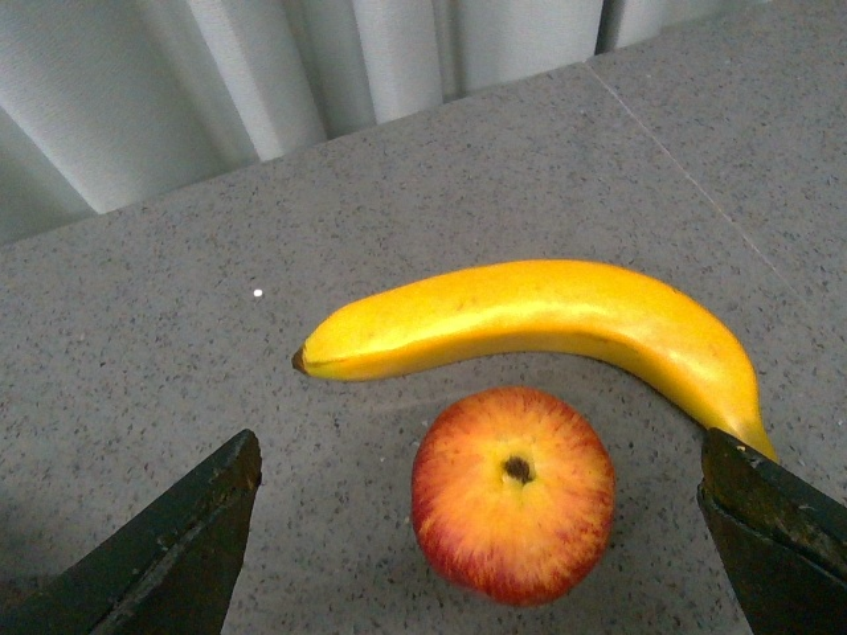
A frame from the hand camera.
the banana at (x=618, y=316) depth (from camera) = 0.207 metres
hand lateral shift for the banana at (x=618, y=316) = Right 0.068 metres
